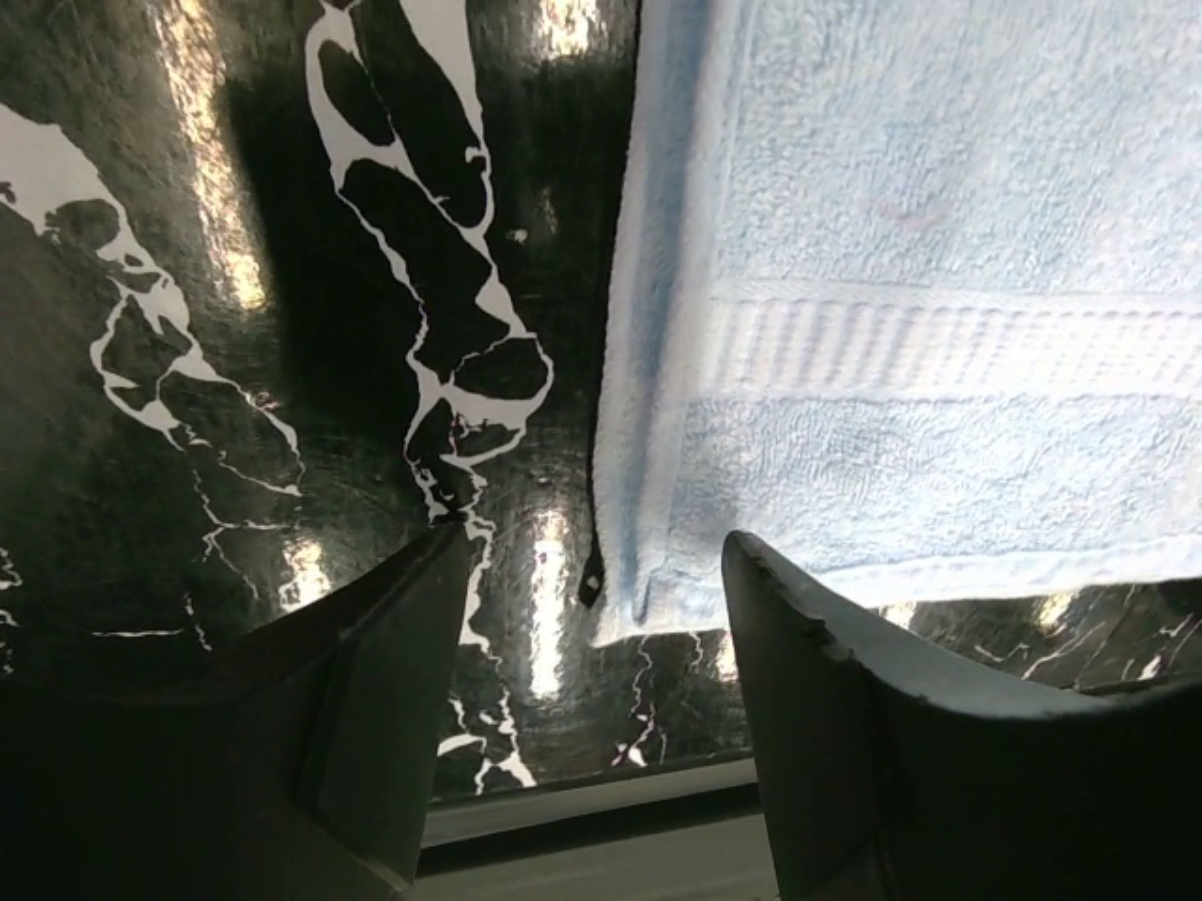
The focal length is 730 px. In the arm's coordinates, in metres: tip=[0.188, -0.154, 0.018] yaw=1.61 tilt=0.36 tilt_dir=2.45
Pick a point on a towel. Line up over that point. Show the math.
Towel: pixel (904, 342)
Where the gripper would land: (582, 518)
Gap right in the image ≈ 0.064 m
Gap up in the image ≈ 0.039 m
Image right, in the arm's axes = (cos(yaw), sin(yaw)) = (cos(1.61), sin(1.61)) = (-0.039, 0.999)
Image up, in the arm's axes = (-sin(yaw), cos(yaw)) = (-0.999, -0.039)
Move = gap right × image right + gap up × image up = 0.064 × (-0.039, 0.999) + 0.039 × (-0.999, -0.039) = (-0.041, 0.062) m
Goal = tip + move = (0.188, -0.154) + (-0.041, 0.062) = (0.147, -0.092) m
Length of the move = √((-0.041)² + 0.062²) = 0.074 m
Lined up to begin with (within 0.02 m)? 0.074 ≥ 0.02, so no
